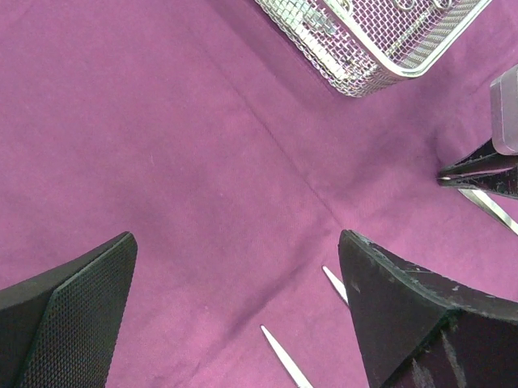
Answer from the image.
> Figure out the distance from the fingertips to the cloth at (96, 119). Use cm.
Something like 16.1 cm.
